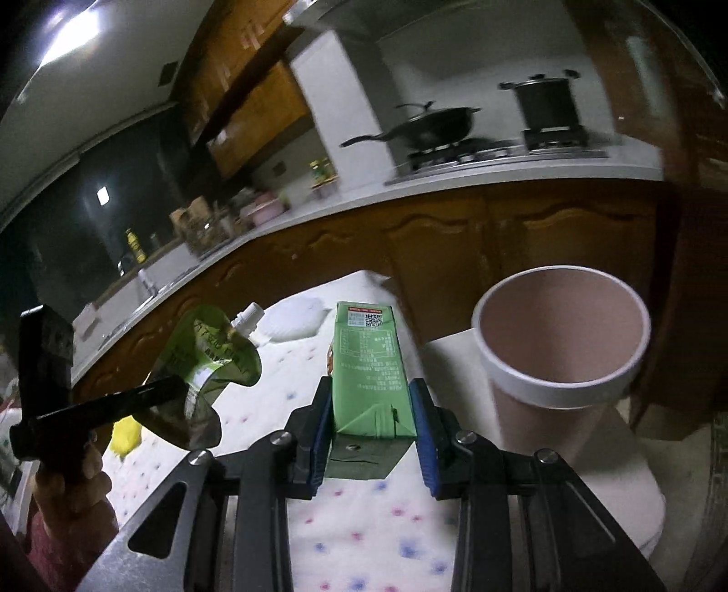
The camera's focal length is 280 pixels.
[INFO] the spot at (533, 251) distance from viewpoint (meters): 0.631
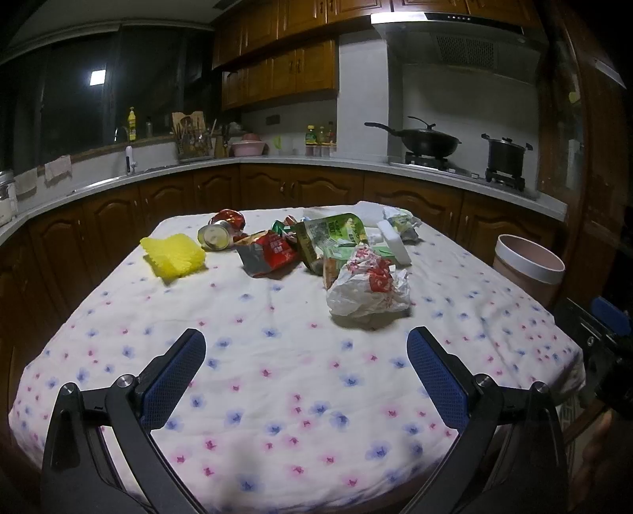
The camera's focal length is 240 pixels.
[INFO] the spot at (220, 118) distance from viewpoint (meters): 1.945
